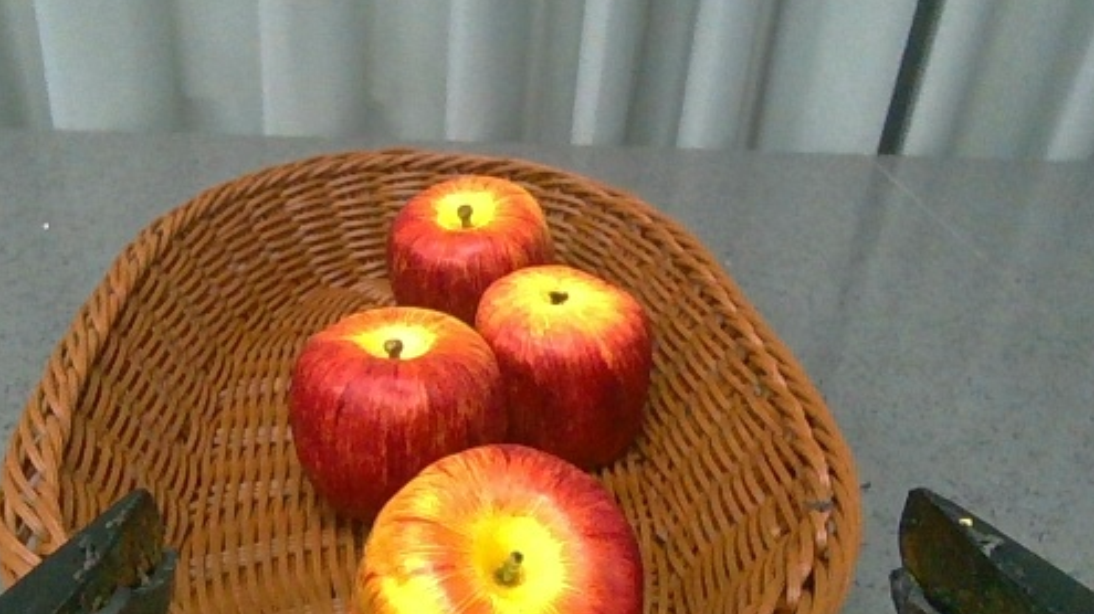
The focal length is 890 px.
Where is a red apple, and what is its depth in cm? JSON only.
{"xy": [469, 228], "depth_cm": 35.5}
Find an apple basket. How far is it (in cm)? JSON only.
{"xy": [160, 394], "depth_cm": 32.3}
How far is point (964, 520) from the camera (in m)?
0.089
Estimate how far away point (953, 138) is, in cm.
69.5
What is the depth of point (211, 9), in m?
0.671
